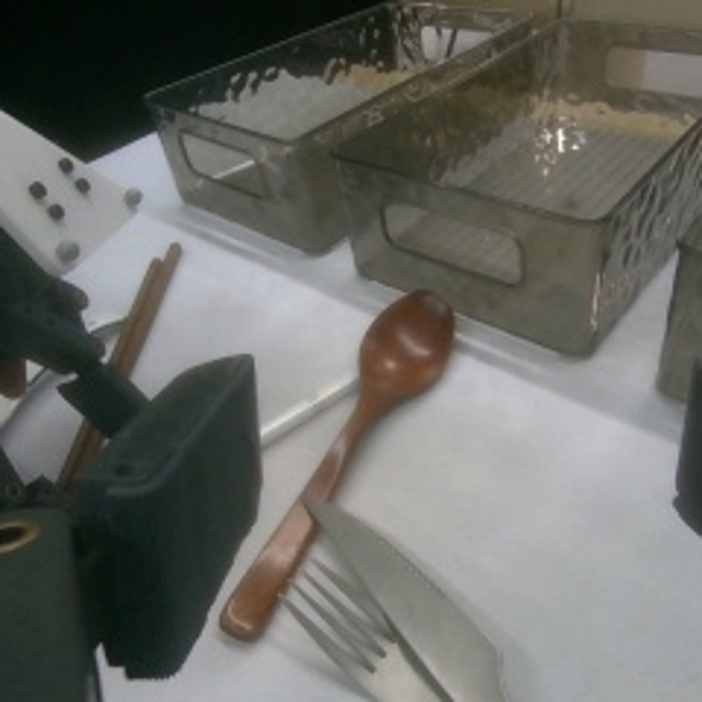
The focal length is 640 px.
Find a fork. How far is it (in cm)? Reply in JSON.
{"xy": [358, 639], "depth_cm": 21.5}
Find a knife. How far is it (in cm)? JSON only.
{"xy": [457, 653], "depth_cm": 20.1}
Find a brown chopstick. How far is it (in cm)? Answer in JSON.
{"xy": [156, 288], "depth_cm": 38.7}
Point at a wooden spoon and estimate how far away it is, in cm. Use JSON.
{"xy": [405, 343], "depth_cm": 29.9}
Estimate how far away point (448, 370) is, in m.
0.311
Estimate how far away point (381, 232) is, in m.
0.336
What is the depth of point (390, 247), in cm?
34.1
